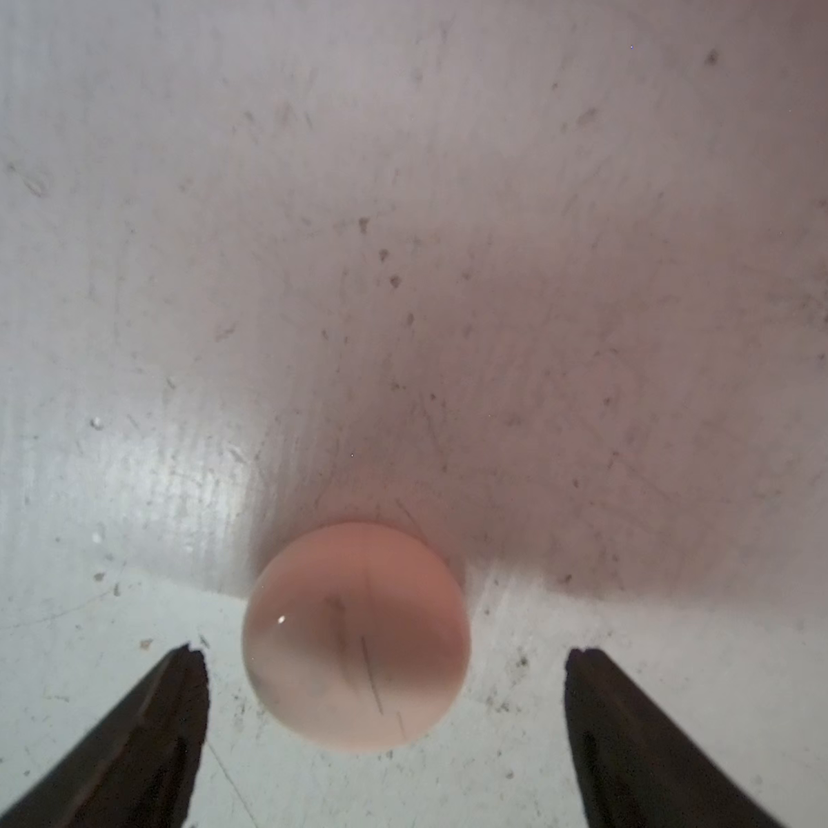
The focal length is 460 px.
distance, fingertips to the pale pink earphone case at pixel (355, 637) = 1.3 centimeters
